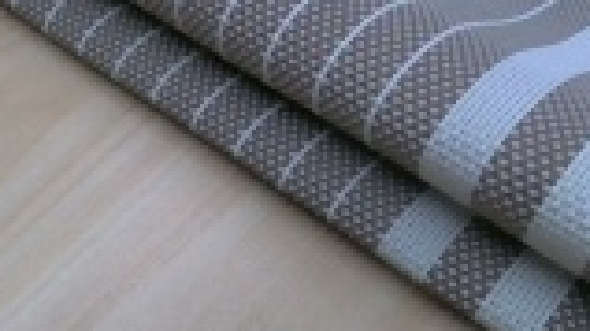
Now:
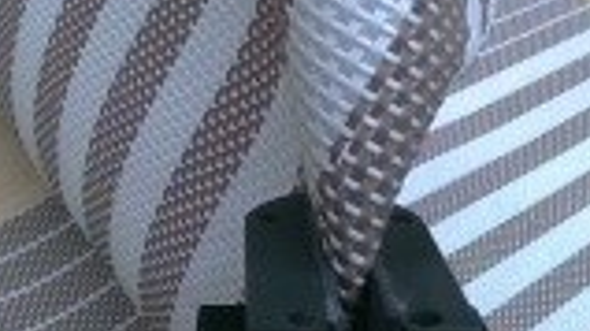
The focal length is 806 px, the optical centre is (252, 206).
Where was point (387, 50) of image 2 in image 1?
out of view
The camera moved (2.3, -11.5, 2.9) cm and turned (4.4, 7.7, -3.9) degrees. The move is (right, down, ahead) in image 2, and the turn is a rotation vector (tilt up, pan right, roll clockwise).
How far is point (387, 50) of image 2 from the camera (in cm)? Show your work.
In image 1: out of view, so can't triangulate
Depth by eye ≈ 9.1 cm
